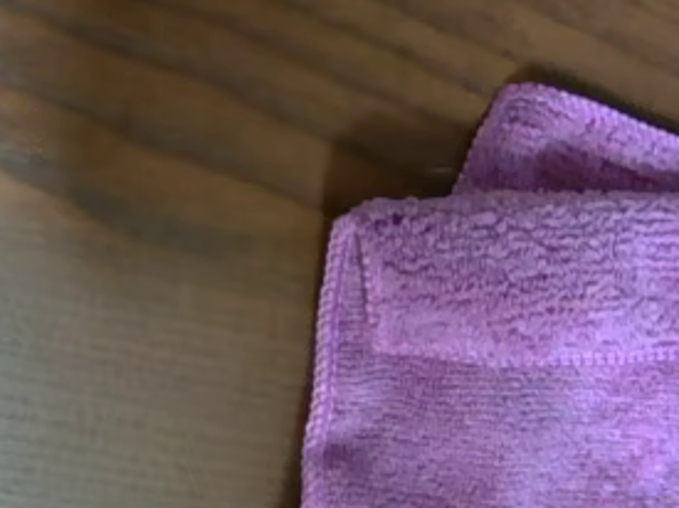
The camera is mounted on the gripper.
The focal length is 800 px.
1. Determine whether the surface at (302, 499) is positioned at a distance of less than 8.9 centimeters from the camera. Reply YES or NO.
NO
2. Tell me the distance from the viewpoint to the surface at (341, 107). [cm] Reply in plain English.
Relative to the camera, the surface at (341, 107) sits at a depth of 18.7 centimeters.
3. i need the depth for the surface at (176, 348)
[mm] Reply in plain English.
The z-distance from the camera to the surface at (176, 348) is 182 millimeters.
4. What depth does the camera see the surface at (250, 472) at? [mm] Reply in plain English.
The surface at (250, 472) sits 194 millimeters from the camera.
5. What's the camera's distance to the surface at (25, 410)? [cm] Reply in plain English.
The surface at (25, 410) sits 17.0 centimeters from the camera.
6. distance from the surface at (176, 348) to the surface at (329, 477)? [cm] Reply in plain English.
The estimated distance from the surface at (329, 477) to the surface at (176, 348) is 5.2 centimeters.
